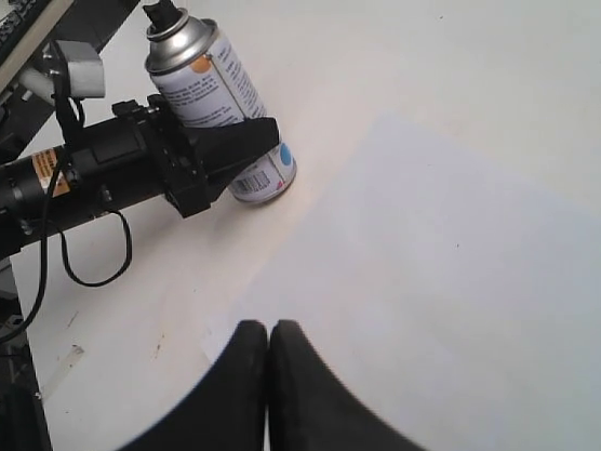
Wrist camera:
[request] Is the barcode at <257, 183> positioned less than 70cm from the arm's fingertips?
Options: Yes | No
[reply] Yes
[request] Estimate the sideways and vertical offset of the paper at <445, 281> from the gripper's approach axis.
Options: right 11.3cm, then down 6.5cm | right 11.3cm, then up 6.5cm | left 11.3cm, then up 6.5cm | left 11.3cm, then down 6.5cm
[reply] right 11.3cm, then down 6.5cm
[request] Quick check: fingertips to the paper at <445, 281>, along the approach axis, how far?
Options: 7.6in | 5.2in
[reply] 7.6in
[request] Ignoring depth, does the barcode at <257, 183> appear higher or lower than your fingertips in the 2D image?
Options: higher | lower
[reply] higher
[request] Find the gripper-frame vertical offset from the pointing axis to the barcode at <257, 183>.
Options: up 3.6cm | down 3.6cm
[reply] down 3.6cm
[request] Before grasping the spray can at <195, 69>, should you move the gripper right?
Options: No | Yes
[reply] No
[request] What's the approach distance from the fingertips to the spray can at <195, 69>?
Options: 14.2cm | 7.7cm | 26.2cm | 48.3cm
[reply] 26.2cm
